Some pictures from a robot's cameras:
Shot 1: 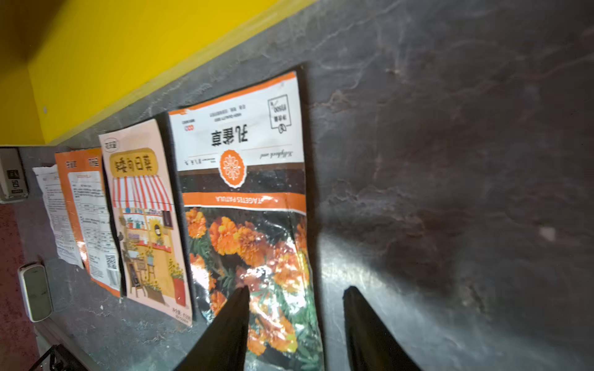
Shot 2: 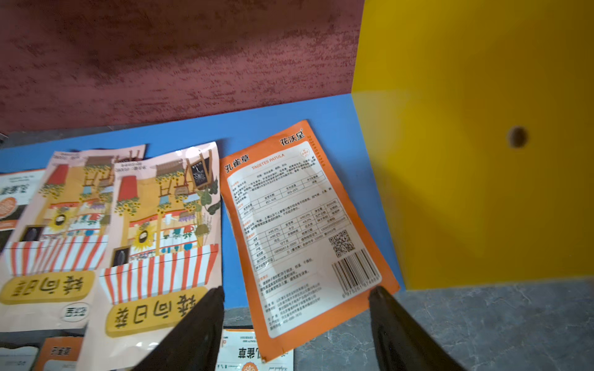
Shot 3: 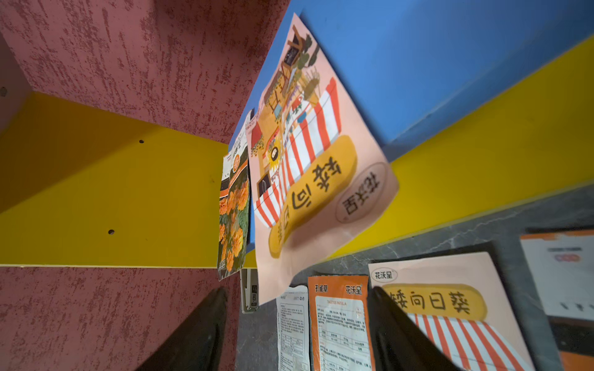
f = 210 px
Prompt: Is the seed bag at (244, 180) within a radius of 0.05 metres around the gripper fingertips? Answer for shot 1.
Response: no

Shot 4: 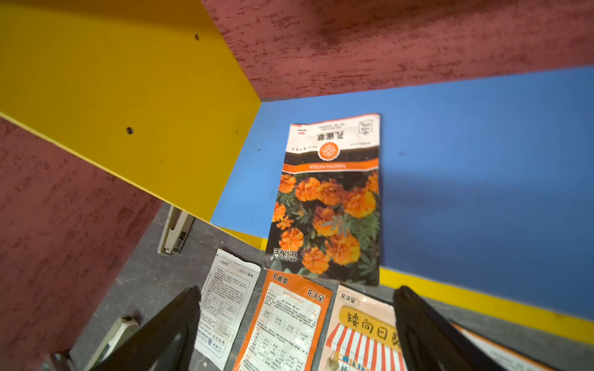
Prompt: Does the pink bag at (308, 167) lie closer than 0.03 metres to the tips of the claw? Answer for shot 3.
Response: no

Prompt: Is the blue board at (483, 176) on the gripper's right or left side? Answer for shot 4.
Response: right

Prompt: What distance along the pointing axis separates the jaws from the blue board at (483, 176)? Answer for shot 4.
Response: approximately 0.097 metres

